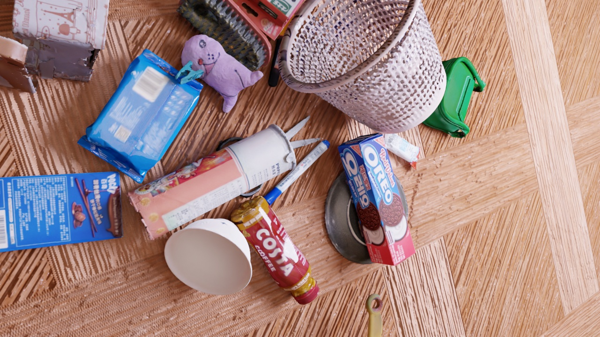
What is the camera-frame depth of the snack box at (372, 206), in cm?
69.3
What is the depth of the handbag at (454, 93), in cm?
80.7
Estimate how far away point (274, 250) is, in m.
0.61
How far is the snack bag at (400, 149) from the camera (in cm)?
77.0
